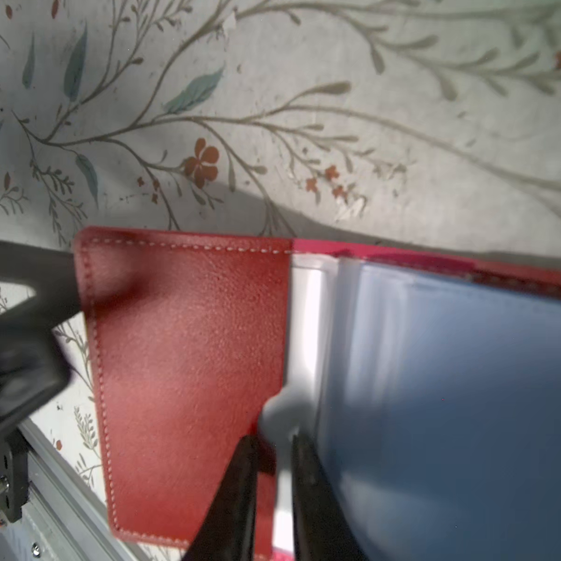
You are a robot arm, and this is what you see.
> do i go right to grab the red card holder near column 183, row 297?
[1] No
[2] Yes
[1] No
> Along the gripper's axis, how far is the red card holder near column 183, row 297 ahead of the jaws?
13 millimeters
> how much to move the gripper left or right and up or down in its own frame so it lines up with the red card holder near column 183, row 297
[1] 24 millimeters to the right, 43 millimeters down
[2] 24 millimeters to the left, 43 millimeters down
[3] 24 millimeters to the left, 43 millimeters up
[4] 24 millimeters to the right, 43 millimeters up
[3] 24 millimeters to the left, 43 millimeters up
